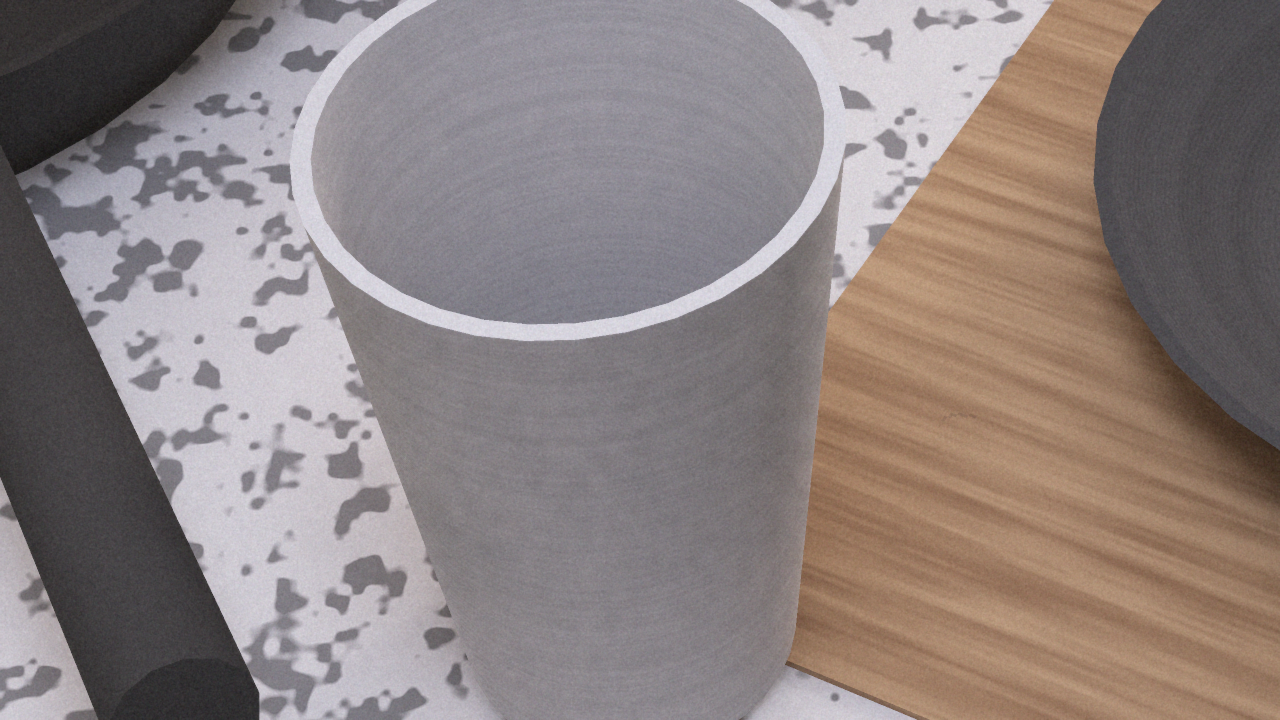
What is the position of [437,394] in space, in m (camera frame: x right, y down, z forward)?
(-0.028, 0.005, 0.452)

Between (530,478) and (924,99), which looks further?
(924,99)

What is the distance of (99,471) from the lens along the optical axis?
48.6 centimetres

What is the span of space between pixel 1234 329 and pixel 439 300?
0.140 m

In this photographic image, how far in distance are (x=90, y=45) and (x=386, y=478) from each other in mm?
98

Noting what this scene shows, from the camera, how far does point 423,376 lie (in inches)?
17.72

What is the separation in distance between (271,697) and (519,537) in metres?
0.083

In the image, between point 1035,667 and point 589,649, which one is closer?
point 589,649

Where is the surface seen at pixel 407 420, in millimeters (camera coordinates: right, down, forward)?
(-33, 9, 465)

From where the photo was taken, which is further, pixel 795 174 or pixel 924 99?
pixel 924 99

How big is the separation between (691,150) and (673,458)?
6.2cm

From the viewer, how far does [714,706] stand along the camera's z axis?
51.8cm

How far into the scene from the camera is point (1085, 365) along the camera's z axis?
22.53 inches

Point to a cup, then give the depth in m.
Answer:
(609, 436), 0.452 m

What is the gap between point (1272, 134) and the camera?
59.5 centimetres

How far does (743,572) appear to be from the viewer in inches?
19.42

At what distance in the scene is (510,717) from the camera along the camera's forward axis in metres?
0.528

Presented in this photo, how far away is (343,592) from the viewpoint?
0.553 m
